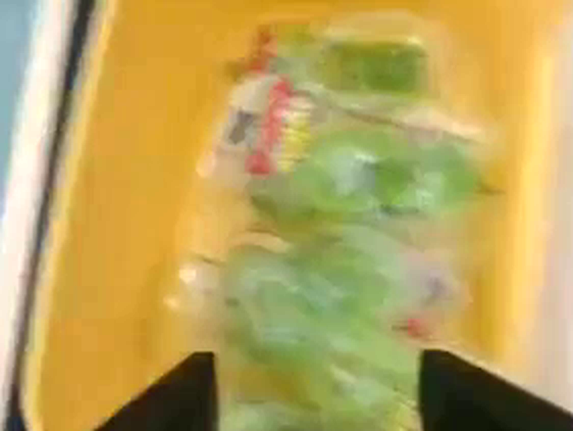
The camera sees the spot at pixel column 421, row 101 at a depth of seventeen centimetres.
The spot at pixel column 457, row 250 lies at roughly fifteen centimetres from the camera.
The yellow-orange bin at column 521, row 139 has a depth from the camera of sixteen centimetres.
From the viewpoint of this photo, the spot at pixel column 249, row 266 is sixteen centimetres away.
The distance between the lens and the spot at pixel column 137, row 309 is seventeen centimetres.
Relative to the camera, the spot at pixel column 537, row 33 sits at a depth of sixteen centimetres.
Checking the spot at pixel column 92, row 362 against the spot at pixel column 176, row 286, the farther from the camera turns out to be the spot at pixel column 176, row 286.
